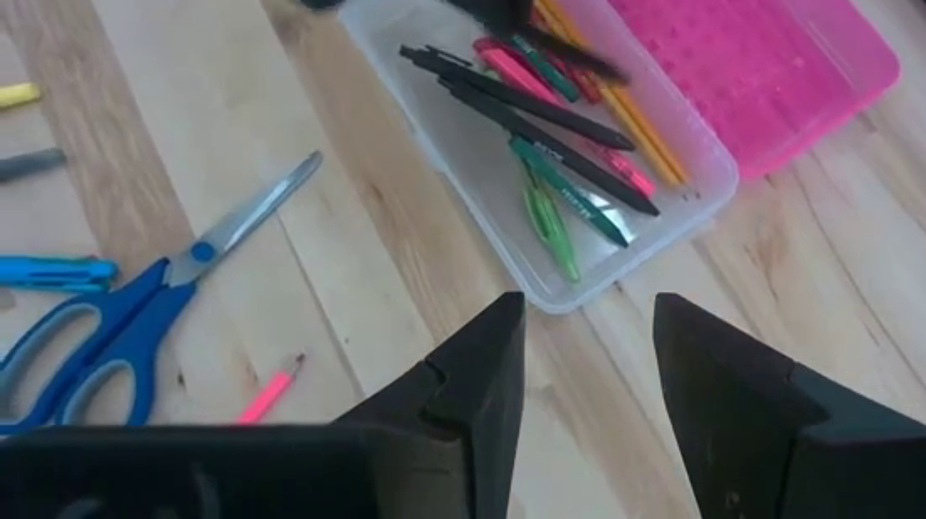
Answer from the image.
Would moving the gripper 5.5 inches in its pointing direction leave it still before the green pen seen at (525, 150)?
yes
Is the green pen seen at (525, 150) right of the gripper or left of it?
left
